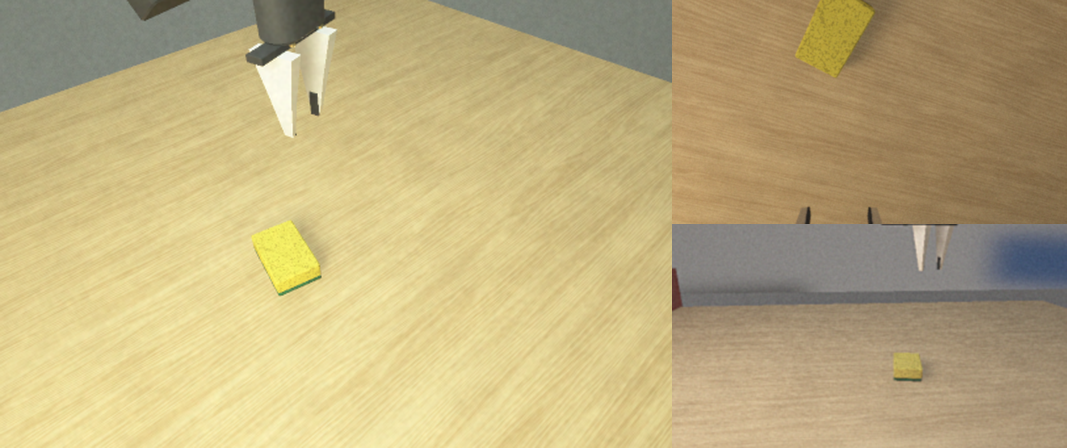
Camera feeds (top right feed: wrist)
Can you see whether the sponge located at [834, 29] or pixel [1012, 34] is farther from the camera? pixel [1012, 34]
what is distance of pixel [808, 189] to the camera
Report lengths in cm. 42.0 cm
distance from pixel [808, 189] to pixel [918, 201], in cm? 21.7 cm
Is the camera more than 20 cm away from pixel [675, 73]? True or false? true
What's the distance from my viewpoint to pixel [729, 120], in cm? 32.5 cm
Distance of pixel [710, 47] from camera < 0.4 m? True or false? true
